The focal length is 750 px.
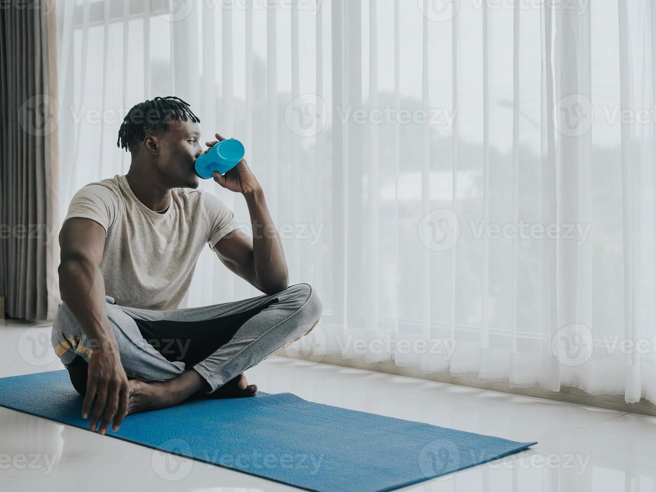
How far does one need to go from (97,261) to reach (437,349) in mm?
1139

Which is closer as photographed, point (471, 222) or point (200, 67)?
point (471, 222)

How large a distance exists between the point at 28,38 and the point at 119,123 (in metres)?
0.79

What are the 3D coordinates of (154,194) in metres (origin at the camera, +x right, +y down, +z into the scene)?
(-0.49, -0.15, 2.15)

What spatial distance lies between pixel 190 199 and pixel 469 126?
903 millimetres

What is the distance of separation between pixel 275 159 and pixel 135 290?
1.03m

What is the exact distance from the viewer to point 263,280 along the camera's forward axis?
7.24ft

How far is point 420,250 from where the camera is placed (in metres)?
2.51

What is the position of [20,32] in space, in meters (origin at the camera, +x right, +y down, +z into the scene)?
(-1.61, -1.12, 3.97)

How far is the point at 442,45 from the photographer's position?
96.9 inches

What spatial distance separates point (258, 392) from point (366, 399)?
0.32 m

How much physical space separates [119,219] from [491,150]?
1128 millimetres

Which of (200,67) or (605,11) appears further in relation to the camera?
(200,67)

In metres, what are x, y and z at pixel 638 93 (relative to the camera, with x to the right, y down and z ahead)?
(0.85, -0.42, 2.05)

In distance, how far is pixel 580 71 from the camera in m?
2.13

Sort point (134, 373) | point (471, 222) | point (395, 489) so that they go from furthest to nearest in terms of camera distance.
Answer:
1. point (471, 222)
2. point (134, 373)
3. point (395, 489)

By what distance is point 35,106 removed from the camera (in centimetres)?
394

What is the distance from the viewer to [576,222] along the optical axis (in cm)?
213

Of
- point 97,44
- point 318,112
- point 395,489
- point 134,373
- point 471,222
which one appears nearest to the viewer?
point 395,489

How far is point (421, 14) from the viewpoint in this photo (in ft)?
8.27

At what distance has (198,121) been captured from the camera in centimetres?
225

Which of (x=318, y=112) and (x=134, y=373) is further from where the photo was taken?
(x=318, y=112)

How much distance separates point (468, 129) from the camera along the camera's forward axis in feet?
7.81
